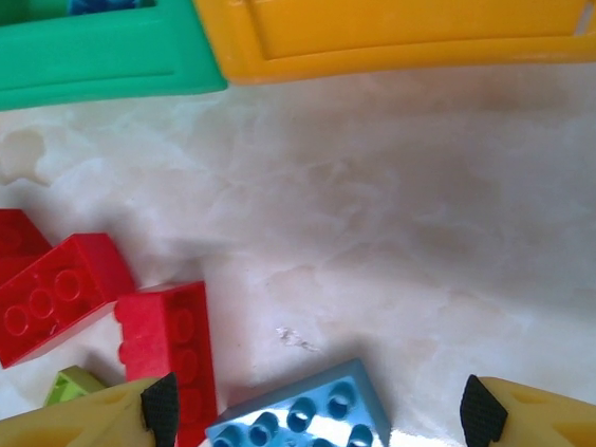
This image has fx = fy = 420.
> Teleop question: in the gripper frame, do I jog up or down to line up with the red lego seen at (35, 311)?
down
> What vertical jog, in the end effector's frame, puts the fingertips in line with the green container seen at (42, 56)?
6.8 cm up
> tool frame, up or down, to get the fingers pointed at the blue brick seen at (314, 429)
down
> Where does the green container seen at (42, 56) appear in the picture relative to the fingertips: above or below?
above
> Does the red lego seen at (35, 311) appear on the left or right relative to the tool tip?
left
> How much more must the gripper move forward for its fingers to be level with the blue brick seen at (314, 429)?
3.5 cm
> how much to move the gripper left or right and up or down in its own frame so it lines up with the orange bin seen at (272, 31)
1.3 cm left and 7.5 cm up
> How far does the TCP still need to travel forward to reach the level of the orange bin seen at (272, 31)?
6.8 cm
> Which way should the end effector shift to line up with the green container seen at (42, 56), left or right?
left
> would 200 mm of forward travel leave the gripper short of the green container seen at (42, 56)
no
